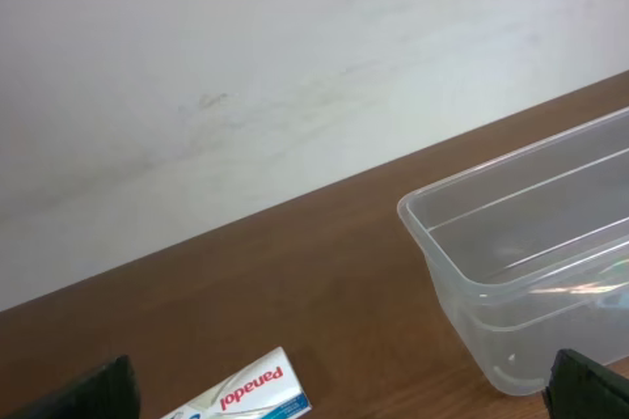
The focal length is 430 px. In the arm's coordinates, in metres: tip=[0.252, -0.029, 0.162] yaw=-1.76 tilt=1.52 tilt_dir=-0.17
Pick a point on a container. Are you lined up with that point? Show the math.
Container: pixel (591, 237)
Spot straight below the gripper: below the image
Offset right in the image ≈ 0.165 m
Offset up in the image ≈ 0.240 m
Image right, in the arm's axes = (cos(yaw), sin(yaw)) = (cos(-1.76), sin(-1.76)) = (-0.188, -0.982)
Image up, in the arm's axes = (-sin(yaw), cos(yaw)) = (0.982, -0.188)
Move = offset right * image right + offset up * image up = 0.165 * (-0.188, -0.982) + 0.240 * (0.982, -0.188) = (0.205, -0.207) m
Target = tip + move = (0.252, -0.029) + (0.205, -0.207) = (0.457, -0.236) m
Distance to move = sqrt(0.205^2 + (-0.207)^2) = 0.291 m
Lined up (within 0.02 m)? 0.291 >= 0.02, so no
